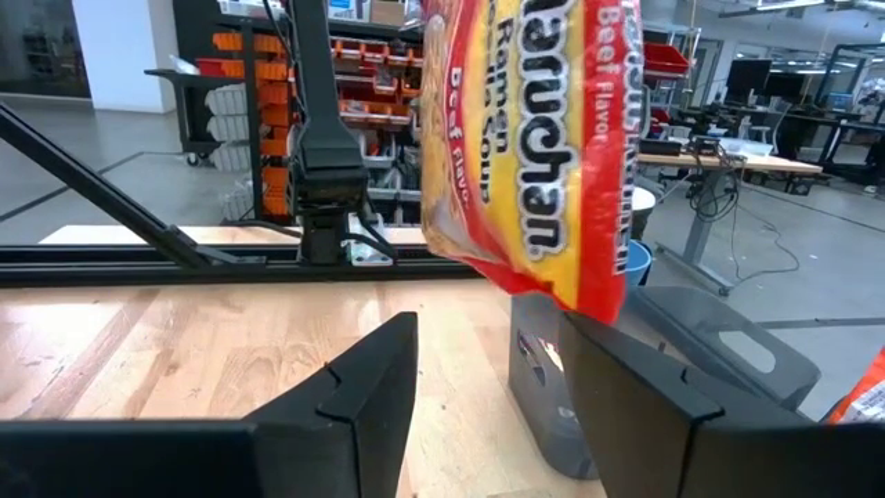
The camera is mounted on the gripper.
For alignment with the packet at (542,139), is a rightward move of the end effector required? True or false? True.
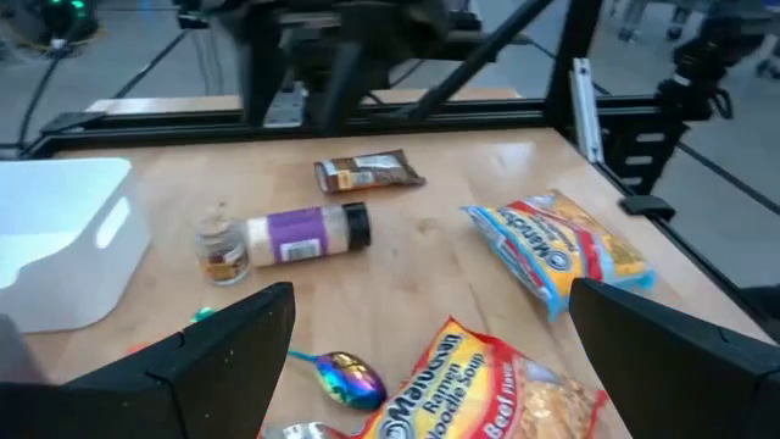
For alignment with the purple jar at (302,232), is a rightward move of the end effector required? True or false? False.
